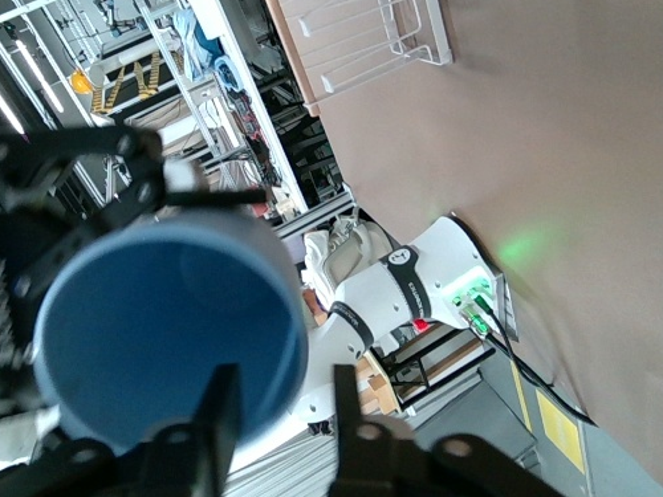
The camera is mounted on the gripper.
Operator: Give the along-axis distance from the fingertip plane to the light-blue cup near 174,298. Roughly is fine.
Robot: 6 centimeters
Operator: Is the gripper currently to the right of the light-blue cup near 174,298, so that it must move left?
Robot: yes
